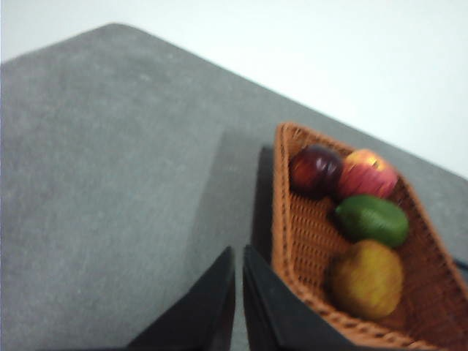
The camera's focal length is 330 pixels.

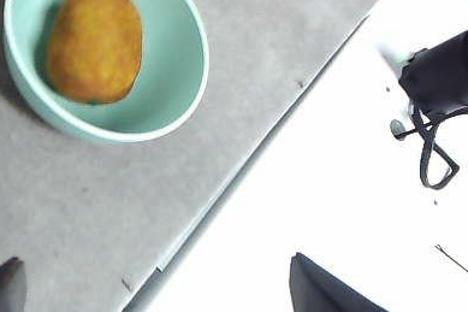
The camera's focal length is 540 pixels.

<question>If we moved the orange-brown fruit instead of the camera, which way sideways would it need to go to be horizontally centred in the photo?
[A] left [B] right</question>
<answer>[B] right</answer>
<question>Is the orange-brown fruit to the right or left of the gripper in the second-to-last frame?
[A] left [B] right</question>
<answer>[B] right</answer>
